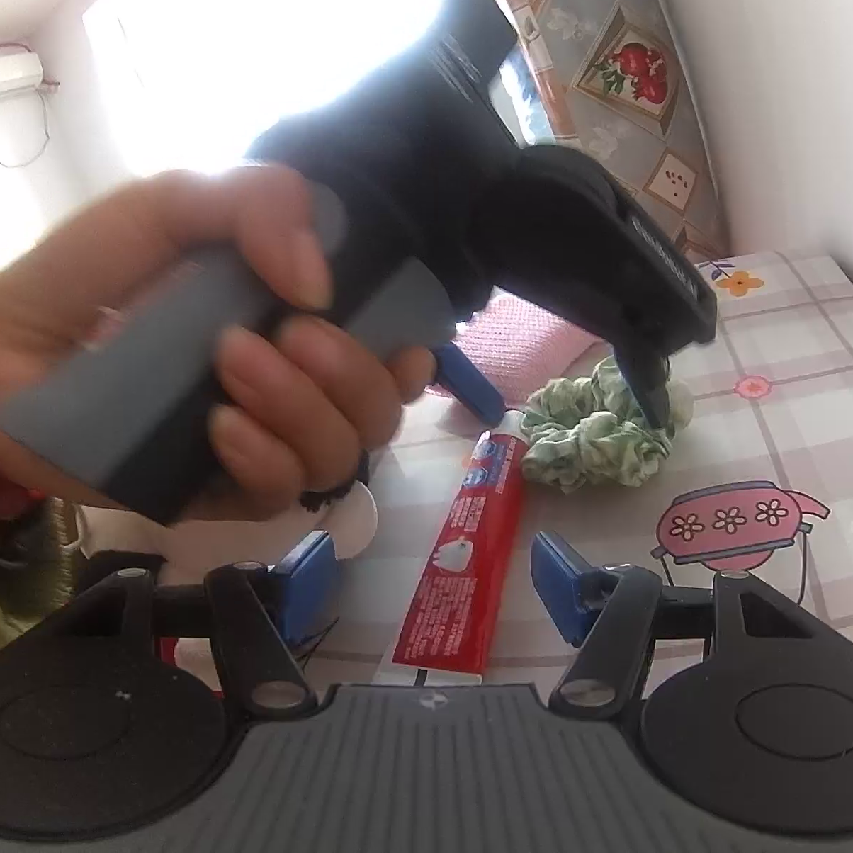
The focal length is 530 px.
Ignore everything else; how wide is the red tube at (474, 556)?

1.2 in

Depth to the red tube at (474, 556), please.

7.6 in

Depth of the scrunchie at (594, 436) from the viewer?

8.0 in

